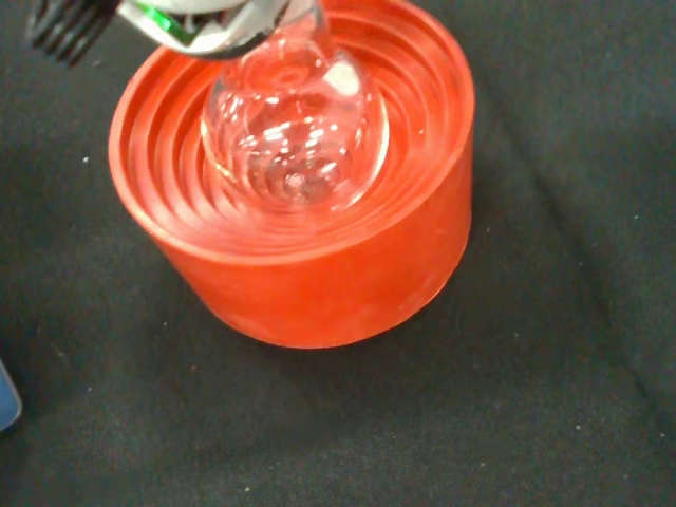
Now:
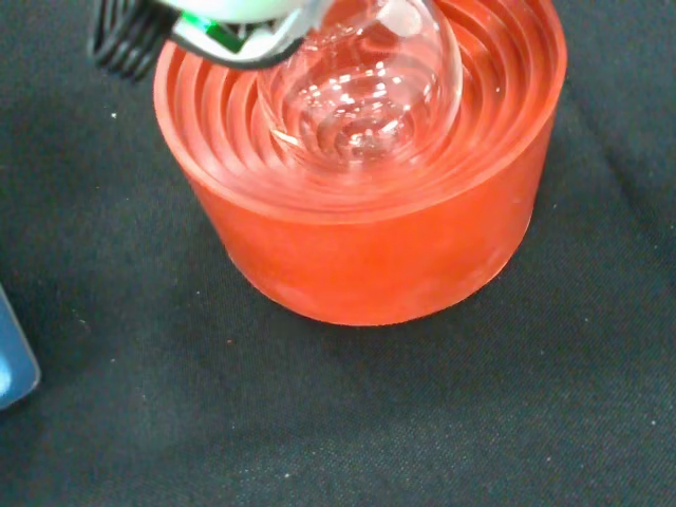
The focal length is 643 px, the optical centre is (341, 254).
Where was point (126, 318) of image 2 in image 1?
[100, 350]
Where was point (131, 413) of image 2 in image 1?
[106, 438]
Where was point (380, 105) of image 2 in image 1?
[314, 151]
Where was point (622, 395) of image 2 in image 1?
[548, 402]
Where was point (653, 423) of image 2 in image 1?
[577, 427]
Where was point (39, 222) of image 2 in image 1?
[20, 263]
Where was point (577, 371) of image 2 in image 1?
[507, 382]
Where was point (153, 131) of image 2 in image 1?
hidden
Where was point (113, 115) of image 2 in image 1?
[85, 160]
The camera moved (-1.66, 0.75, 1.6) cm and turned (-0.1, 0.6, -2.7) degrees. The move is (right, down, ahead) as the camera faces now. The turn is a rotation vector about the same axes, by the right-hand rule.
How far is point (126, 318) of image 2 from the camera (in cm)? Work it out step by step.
In image 1: (100, 350)
Lens distortion: small
Without the rotation = (100, 350) rotated by (0.1, -0.6, 2.7) degrees = (88, 338)
Shift in x = 88 - 126 = -38 px
Pixels from centre = 88 - 341 = -253 px
Depth = (focal length * move right - pixels from centre * move ahead) / shift = (643 * (-1.66) - (-253) * 1.6) / (-38) = (-1067.38 - (-404.8)) / (-38) = -662.58 / (-38) = 17.4 cm
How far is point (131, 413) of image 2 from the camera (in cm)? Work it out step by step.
In image 1: (106, 438)
Lens distortion: small
Without the rotation = (106, 438) rotated by (0.1, -0.6, 2.7) degrees = (90, 426)
Shift in x = 90 - 131 = -41 px
Pixels from centre = 90 - 341 = -251 px
Depth = (focal length * move right - pixels from centre * move ahead) / shift = (643 * (-1.66) - (-251) * 1.6) / (-41) = (-1067.38 - (-401.6)) / (-41) = -665.78 / (-41) = 16.2 cm
